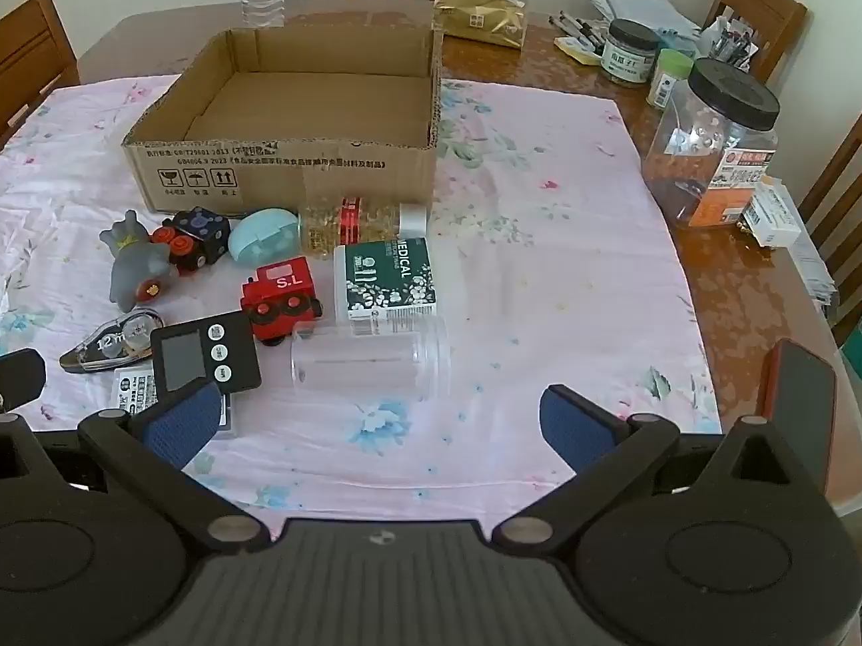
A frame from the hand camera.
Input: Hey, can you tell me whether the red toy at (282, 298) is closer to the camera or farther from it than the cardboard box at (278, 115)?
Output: Closer.
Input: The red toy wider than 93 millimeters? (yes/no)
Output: No.
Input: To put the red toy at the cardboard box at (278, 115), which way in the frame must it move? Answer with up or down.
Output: Up.
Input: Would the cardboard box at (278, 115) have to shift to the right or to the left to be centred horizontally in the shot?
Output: Right.
